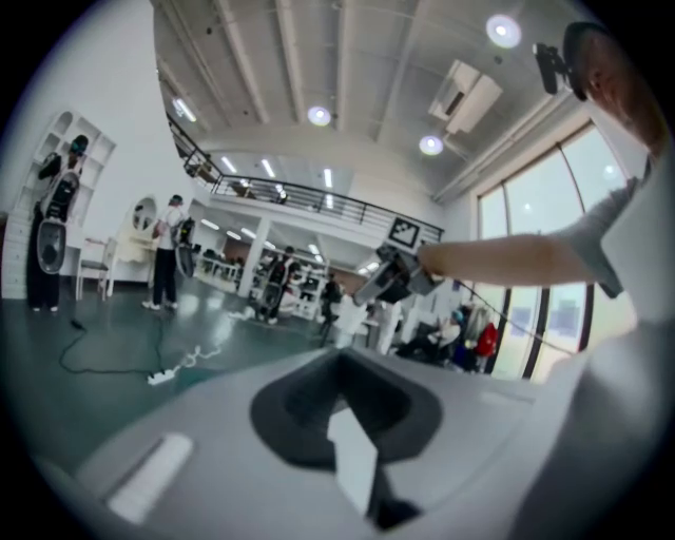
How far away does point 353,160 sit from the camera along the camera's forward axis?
450.1cm

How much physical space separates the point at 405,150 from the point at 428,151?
5.221 ft

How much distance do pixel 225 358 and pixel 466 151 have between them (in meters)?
6.28

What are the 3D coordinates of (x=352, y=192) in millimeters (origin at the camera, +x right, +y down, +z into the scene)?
(398, -2398, 4562)

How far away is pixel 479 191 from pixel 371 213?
3.13 m

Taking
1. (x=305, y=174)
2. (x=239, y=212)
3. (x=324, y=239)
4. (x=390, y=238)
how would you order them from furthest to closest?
(x=305, y=174)
(x=324, y=239)
(x=239, y=212)
(x=390, y=238)

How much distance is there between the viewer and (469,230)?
329.1cm

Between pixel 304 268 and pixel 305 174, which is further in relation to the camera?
pixel 305 174

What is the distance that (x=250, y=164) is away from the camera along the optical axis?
6.20 metres

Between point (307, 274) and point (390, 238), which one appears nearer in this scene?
point (390, 238)

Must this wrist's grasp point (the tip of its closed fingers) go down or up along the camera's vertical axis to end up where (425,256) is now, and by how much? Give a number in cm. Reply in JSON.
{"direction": "up", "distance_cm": 7.9}

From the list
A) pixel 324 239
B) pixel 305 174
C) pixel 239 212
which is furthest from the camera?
pixel 305 174

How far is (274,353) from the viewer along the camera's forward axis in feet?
5.96

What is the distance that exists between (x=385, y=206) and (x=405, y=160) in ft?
6.32

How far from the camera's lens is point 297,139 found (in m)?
4.46

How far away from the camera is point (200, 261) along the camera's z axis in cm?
649.4

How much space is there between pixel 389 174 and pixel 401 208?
1.20 meters

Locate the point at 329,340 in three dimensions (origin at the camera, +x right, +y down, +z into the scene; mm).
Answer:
(-201, 1373, 2987)

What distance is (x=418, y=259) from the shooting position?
28.0 cm

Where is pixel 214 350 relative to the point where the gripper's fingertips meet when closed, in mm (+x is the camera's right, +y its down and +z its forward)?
(-1338, 799, 1219)

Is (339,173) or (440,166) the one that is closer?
(440,166)

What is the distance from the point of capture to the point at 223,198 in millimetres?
3999

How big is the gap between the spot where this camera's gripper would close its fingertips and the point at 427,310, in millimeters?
4961

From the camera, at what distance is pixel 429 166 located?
4412 millimetres

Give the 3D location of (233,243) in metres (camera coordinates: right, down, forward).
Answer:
(-5.557, -1.452, 7.374)

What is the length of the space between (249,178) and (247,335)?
4.97 m

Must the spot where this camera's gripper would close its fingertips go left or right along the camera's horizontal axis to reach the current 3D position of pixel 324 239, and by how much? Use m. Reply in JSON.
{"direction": "left", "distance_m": 0.571}
